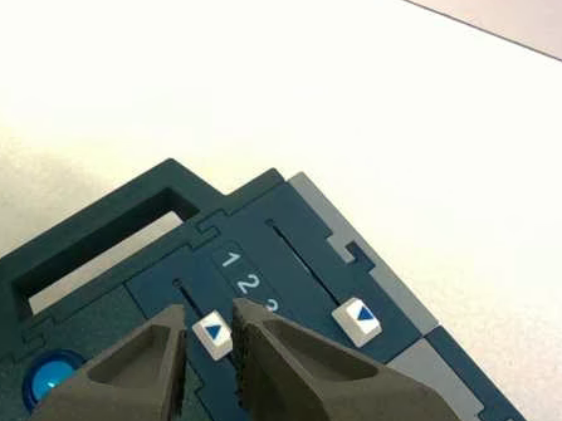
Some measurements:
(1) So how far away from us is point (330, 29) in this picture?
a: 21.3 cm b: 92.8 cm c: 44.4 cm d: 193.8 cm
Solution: c
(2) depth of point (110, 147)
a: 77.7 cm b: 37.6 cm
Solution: b
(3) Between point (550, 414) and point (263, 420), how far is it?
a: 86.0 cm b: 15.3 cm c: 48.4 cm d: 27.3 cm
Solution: d
